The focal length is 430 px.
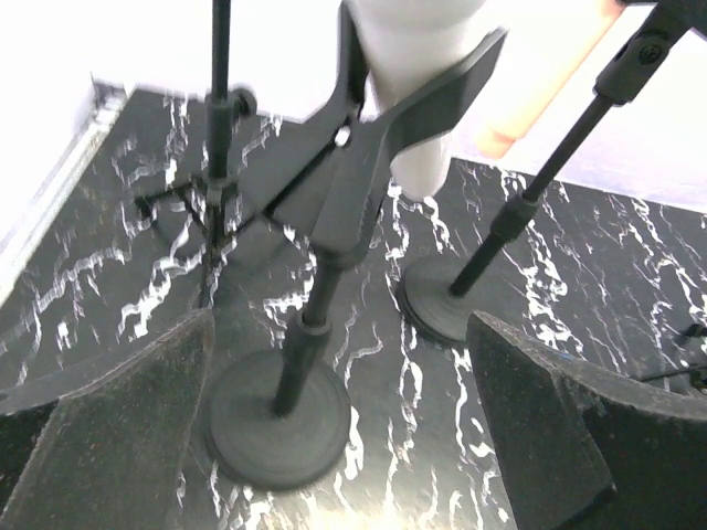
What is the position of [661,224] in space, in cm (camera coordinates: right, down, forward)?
(46.0, -6.4, 62.3)

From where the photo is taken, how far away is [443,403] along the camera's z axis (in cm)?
37.3

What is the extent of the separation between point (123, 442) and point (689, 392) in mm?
543

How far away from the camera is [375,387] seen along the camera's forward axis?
0.368 metres

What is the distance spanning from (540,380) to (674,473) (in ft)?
0.124

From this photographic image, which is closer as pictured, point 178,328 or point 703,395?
point 178,328

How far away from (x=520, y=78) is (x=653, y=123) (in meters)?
0.434

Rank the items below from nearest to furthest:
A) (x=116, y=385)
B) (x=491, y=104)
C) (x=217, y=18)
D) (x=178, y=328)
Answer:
(x=116, y=385), (x=178, y=328), (x=217, y=18), (x=491, y=104)

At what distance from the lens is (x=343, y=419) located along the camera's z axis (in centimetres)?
33.4

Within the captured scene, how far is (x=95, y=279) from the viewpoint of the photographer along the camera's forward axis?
0.368m

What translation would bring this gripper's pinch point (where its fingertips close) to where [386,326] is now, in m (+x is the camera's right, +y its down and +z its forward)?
(0.040, 0.036, 0.258)

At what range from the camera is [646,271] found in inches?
21.63

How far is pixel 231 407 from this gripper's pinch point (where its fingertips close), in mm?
201

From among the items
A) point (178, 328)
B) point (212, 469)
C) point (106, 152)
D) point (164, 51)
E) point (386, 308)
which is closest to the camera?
point (178, 328)

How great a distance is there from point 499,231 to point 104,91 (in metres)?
0.511

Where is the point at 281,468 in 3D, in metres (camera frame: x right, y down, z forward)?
(-0.045, 0.139, 0.300)

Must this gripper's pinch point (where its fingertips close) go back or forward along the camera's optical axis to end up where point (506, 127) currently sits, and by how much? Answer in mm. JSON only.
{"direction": "forward", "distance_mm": 128}

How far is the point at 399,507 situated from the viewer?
12.35 inches

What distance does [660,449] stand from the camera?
0.060 m

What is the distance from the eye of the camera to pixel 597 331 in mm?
465

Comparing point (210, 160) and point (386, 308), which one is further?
point (386, 308)

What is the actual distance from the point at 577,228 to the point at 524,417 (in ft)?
1.783

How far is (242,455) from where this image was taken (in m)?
0.298

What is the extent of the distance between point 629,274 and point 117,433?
23.75 inches

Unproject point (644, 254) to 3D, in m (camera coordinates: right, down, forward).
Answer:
(0.397, -0.019, 0.568)

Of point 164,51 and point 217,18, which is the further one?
point 164,51

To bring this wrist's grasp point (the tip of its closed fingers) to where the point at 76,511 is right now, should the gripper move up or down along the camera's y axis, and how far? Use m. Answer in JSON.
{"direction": "down", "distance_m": 0.025}
